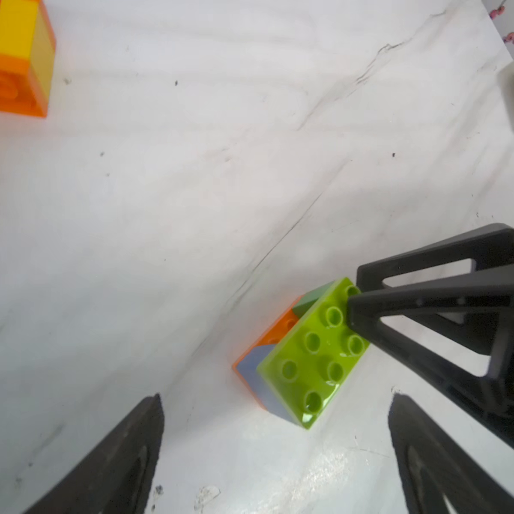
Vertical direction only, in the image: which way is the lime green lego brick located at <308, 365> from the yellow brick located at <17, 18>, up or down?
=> down
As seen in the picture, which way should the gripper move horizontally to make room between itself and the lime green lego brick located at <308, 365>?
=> left
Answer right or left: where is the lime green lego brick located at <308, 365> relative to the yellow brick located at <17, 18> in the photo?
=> right
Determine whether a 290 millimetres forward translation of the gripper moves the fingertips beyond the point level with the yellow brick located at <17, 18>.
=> yes
